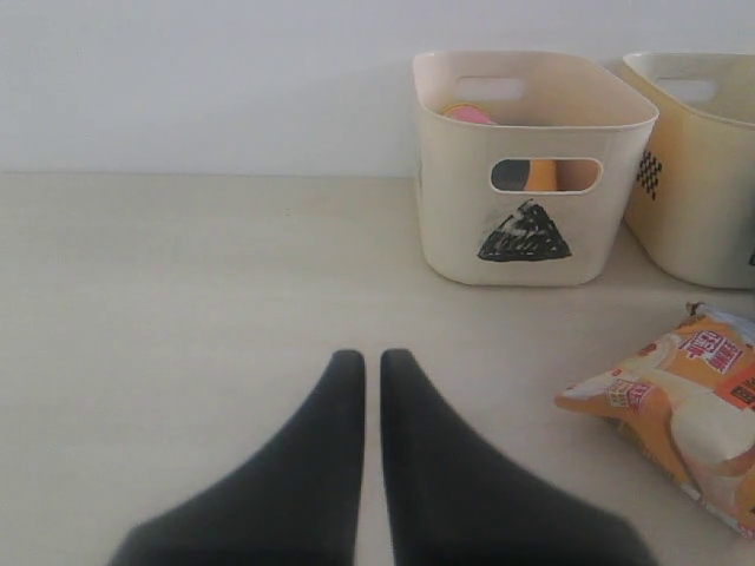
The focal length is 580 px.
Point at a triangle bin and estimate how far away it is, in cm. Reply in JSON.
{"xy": [455, 212], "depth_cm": 45.3}
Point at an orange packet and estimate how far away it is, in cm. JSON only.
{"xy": [683, 413], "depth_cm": 30.7}
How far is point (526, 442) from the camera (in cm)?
34.9
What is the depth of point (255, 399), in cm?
37.6
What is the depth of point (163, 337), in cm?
42.7
